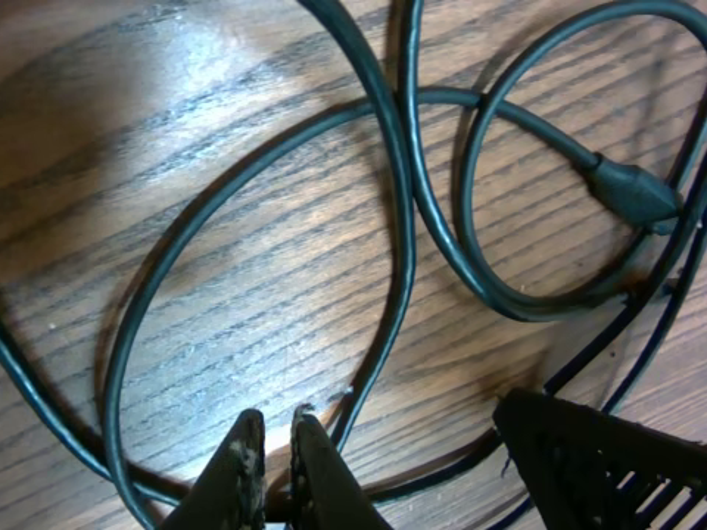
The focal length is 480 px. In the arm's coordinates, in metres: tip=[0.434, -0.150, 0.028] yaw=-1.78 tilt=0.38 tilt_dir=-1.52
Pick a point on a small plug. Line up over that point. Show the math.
Small plug: pixel (628, 190)
Going straight down, the gripper lands at: (233, 350)
Offset right in the image: about 0.127 m
Offset up in the image: about 0.035 m
Image right, in the arm's axes = (cos(yaw), sin(yaw)) = (cos(-1.78), sin(-1.78)) = (-0.208, -0.978)
Image up, in the arm's axes = (-sin(yaw), cos(yaw)) = (0.978, -0.208)
Move = offset right * image right + offset up * image up = 0.127 * (-0.208, -0.978) + 0.035 * (0.978, -0.208) = (0.008, -0.131) m
New position = tip + move = (0.434, -0.150) + (0.008, -0.131) = (0.442, -0.281) m
Length of the move = sqrt(0.008^2 + (-0.131)^2) = 0.131 m
Lined up before the move (within 0.02 m)? 0.131 >= 0.02, so no
